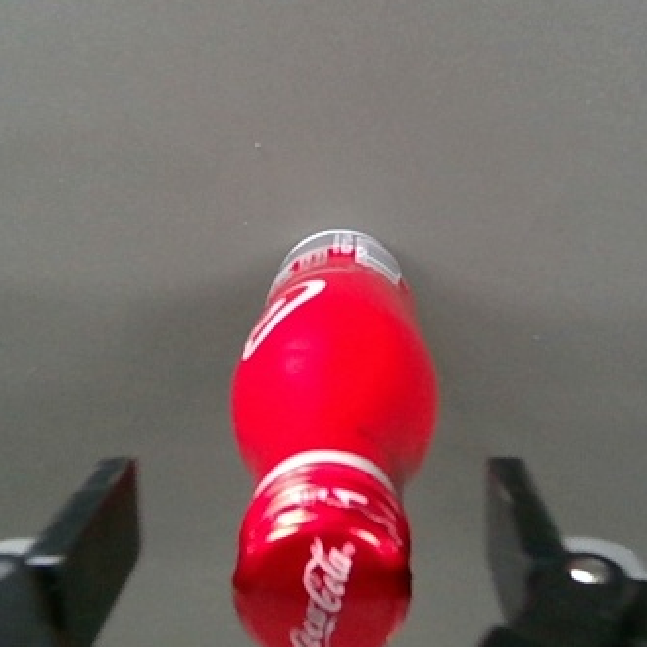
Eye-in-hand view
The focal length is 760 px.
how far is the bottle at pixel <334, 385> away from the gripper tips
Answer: 2.2 centimeters
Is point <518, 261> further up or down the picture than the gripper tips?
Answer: up
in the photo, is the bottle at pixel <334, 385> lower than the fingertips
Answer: no
